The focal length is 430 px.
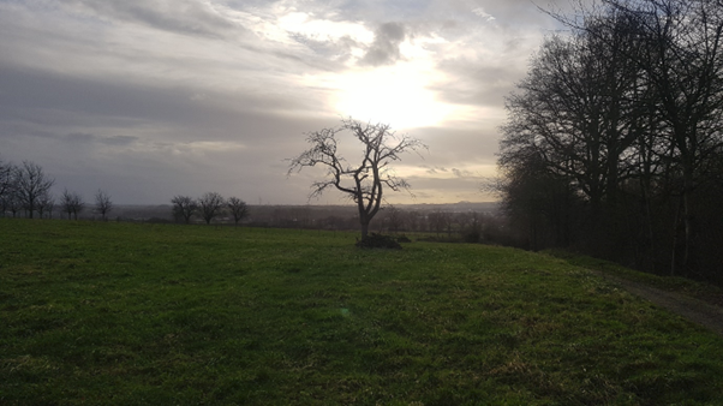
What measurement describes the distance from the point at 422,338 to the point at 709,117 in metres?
10.9

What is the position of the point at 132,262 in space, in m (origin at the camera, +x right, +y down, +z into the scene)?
(-9.48, 2.46, 17.78)

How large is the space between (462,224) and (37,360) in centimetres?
4984

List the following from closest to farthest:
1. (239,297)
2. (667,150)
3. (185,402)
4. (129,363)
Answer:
1. (185,402)
2. (129,363)
3. (239,297)
4. (667,150)

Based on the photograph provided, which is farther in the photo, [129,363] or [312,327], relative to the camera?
[312,327]

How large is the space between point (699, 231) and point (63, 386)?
63.6ft

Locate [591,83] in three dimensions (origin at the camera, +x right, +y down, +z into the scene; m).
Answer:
(8.12, -4.22, 15.15)

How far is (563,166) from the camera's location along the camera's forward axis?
29.1 m

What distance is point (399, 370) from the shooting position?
287 inches

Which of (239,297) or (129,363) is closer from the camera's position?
(129,363)

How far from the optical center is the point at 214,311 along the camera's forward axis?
10383 millimetres

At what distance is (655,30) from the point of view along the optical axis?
10.4 metres

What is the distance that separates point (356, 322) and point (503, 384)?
3.78 meters

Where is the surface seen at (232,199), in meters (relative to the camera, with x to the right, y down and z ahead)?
(-21.46, -0.50, 71.31)

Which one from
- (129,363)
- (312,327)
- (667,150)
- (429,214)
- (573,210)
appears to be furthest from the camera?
(429,214)

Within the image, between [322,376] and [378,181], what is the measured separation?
80.4 ft

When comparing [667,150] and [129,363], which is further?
[667,150]

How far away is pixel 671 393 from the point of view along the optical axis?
238 inches

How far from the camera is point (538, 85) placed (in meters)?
29.2

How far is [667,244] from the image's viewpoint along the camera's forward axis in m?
18.7

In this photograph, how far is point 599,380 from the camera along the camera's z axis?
6.49m

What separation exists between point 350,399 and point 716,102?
12.8m

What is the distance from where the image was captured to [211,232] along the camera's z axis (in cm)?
4347
